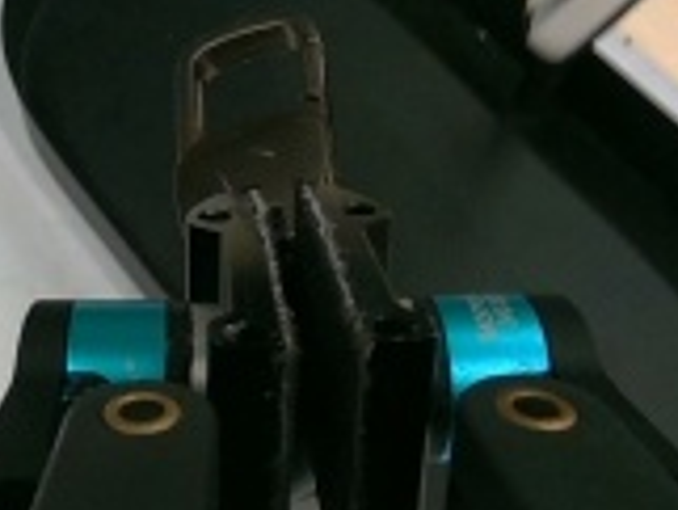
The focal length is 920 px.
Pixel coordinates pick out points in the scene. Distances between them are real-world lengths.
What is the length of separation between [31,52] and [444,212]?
0.15 m

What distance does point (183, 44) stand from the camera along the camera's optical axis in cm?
31.3

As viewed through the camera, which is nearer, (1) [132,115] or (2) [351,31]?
(1) [132,115]

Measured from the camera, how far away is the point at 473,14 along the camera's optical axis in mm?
327

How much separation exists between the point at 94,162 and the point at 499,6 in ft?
0.47

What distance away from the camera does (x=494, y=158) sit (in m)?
0.31

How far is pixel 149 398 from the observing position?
71 millimetres

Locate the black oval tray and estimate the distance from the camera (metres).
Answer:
[642, 276], 0.299 metres

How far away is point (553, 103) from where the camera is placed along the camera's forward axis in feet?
1.04

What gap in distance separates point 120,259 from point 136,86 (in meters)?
0.07

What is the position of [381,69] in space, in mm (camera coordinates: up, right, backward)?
(64, 13, -320)

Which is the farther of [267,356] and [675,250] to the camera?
[675,250]

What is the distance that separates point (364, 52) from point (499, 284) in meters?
0.09

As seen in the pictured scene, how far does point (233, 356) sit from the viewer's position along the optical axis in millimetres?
81

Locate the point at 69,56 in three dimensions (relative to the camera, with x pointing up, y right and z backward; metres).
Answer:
(0.068, -0.093, -0.305)

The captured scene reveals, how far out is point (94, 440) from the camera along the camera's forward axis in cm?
6.5

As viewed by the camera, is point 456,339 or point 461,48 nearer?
point 456,339

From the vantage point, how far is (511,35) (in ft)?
1.05
